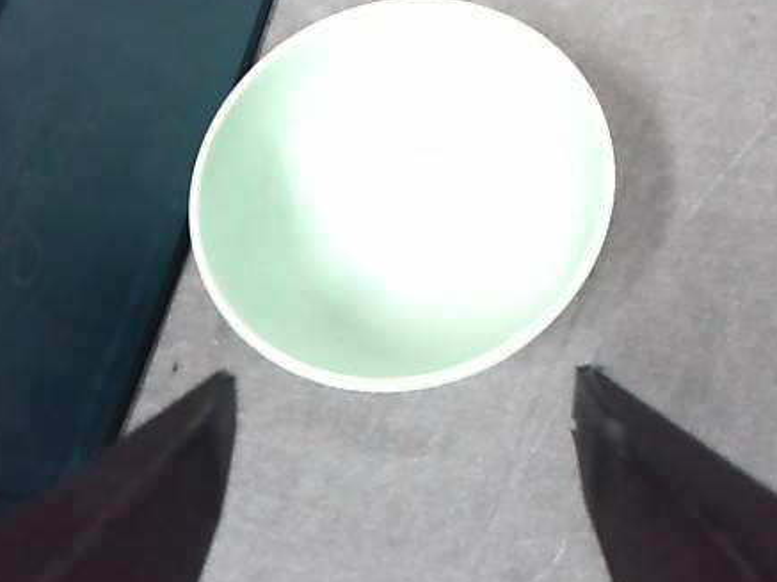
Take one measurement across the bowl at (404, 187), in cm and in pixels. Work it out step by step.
Real size ≈ 13.9 cm
Opposite edges: (191, 195), (614, 195)
Size in the image = 614 − 191 = 423 px
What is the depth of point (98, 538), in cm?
7.9
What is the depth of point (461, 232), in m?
0.303
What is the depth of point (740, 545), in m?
0.076
